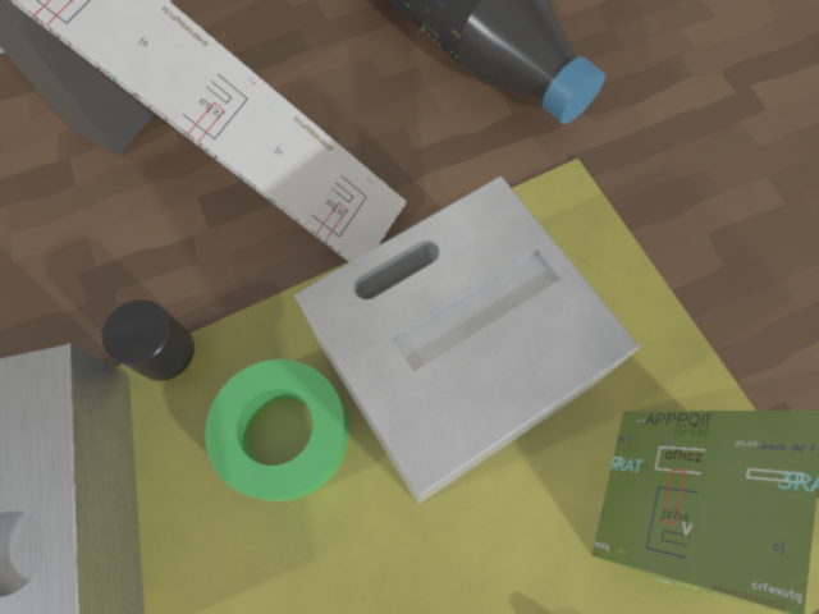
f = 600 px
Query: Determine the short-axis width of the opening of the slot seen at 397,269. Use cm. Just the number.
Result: 1.0
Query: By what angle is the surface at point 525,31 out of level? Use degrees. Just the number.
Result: 30
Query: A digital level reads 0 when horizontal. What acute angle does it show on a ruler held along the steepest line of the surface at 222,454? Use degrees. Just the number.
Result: 0
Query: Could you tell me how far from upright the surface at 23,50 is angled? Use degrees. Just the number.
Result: 0
